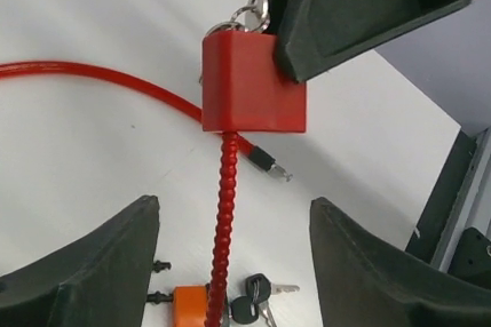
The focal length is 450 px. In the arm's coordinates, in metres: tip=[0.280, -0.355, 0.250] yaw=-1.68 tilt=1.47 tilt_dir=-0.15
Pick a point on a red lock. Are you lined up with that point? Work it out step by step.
Red lock: pixel (248, 96)
Spot straight below the gripper: (231, 206)
Offset right in the picture ≈ -0.007 m, ignoring height (the point only appears right of the landing spot because of the viewpoint)
Offset up in the picture ≈ 0.023 m
Picture right, in the arm's axes = (cos(yaw), sin(yaw)) = (cos(-1.68), sin(-1.68)) = (-0.109, -0.994)
Picture up, in the arm's axes = (-sin(yaw), cos(yaw)) = (0.994, -0.109)
Move = offset right × picture right + offset up × picture up = -0.007 × (-0.109, -0.994) + 0.023 × (0.994, -0.109) = (0.024, 0.004) m
Target = tip + move = (0.280, -0.355) + (0.024, 0.004) = (0.304, -0.351) m
Distance to move = √(0.024² + 0.004²) = 0.024 m
Lined up (within 0.02 m)? 0.024 ≥ 0.02, so no
